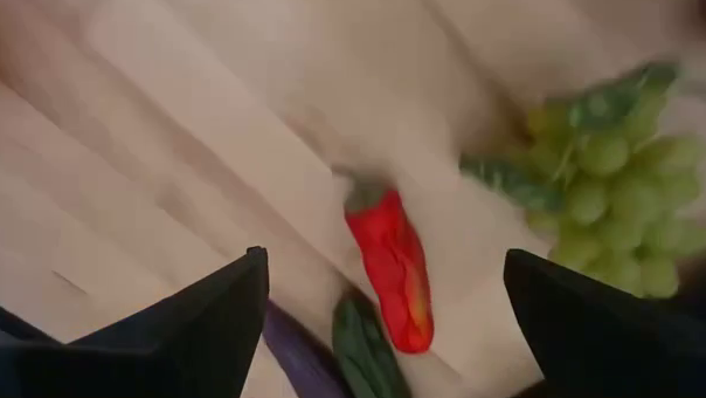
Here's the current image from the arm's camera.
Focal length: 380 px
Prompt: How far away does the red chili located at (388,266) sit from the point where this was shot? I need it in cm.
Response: 20.8 cm

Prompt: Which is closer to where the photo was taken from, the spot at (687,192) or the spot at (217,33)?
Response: the spot at (687,192)

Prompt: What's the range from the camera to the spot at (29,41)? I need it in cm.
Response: 19.5 cm

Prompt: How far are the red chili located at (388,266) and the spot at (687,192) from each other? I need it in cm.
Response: 13.8 cm

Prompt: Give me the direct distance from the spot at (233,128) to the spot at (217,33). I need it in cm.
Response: 4.8 cm

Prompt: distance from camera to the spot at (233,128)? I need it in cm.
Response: 20.9 cm

